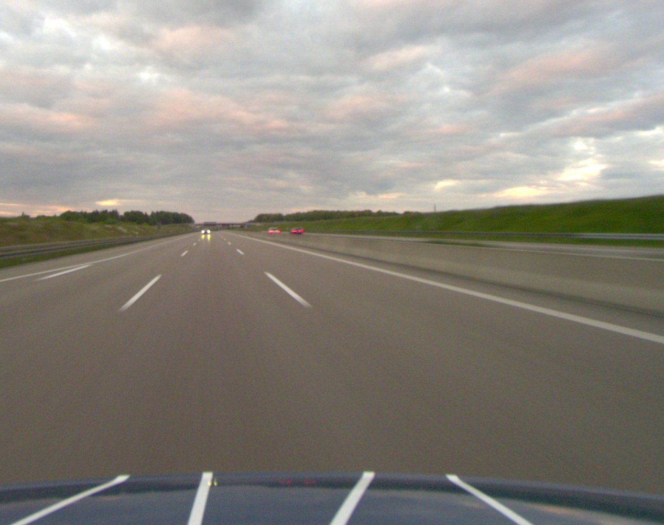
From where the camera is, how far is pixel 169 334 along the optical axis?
7210 millimetres

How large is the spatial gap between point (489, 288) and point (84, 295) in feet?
32.4

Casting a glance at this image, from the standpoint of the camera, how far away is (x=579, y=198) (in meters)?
51.0

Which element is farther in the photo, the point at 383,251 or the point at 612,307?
the point at 383,251

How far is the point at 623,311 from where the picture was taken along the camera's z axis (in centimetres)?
914

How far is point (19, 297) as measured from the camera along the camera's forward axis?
34.8 feet

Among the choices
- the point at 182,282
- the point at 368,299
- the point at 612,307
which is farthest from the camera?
the point at 182,282

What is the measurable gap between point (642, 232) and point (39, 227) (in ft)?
145

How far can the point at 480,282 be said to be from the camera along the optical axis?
13.0 metres

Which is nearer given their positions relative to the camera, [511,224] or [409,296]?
[409,296]

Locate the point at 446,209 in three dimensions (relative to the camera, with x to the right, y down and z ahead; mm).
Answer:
(14680, -7584, 72962)

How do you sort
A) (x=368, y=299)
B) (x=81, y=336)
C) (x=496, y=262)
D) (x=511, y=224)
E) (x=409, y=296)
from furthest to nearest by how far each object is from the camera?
(x=511, y=224) → (x=496, y=262) → (x=409, y=296) → (x=368, y=299) → (x=81, y=336)

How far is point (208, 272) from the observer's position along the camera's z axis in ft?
55.4

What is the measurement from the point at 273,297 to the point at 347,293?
1.82 metres

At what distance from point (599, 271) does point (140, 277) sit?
40.5 ft

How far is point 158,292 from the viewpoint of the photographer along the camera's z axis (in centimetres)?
1173

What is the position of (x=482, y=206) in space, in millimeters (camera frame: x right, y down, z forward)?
(17399, -7134, 66167)

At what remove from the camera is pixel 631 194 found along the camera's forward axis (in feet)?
152

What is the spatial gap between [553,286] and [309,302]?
4715 mm

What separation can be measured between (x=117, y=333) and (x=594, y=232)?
40959 millimetres

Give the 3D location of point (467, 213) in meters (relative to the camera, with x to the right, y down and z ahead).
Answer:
(15.46, -6.20, 65.17)

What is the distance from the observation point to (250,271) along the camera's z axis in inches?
692

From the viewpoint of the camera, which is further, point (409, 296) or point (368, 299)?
point (409, 296)
